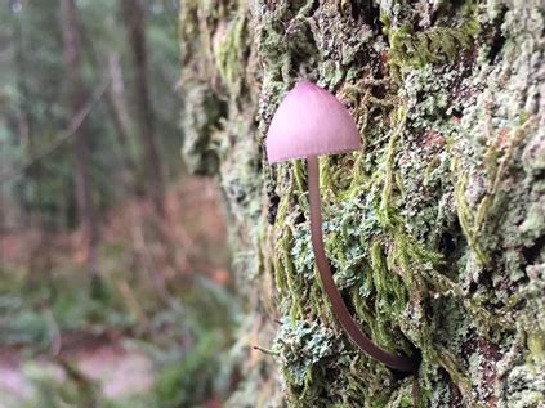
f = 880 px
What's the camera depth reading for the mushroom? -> roughly 139 mm
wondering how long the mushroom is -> roughly 46 mm
